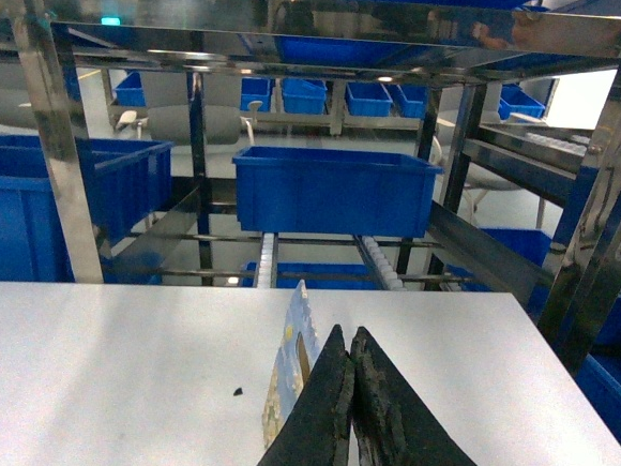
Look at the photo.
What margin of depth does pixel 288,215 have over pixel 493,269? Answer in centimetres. ~14.6 centimeters
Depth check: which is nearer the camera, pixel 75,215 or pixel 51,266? Pixel 75,215
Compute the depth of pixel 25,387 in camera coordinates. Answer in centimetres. ~41.0 centimeters
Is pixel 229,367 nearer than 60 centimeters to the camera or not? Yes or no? Yes
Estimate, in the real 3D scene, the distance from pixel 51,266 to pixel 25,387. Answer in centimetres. ~24.1 centimeters
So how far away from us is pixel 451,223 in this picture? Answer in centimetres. ~103.8 centimeters
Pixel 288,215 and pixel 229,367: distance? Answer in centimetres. ~56.6 centimeters
